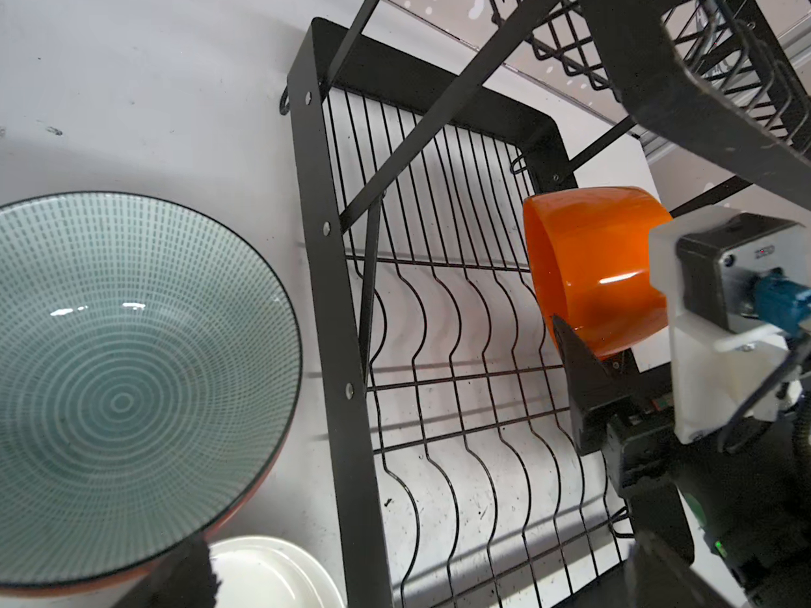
Name the object, the orange bowl at pixel (x=586, y=226) or the dish rack at pixel (x=491, y=586), that is closer to the gripper's fingertips. orange bowl
In the wrist camera image, does the orange bowl at pixel (x=586, y=226) need to be moved right or left to be at the teal bowl at pixel (x=58, y=395)? left
gripper goes 1 inch forward, fingertips short of the teal bowl at pixel (x=58, y=395)? Write 1 for yes and 0 for no. 1
Toward the orange bowl at pixel (x=586, y=226) in the image: is the teal bowl at pixel (x=58, y=395) moved up or down? up
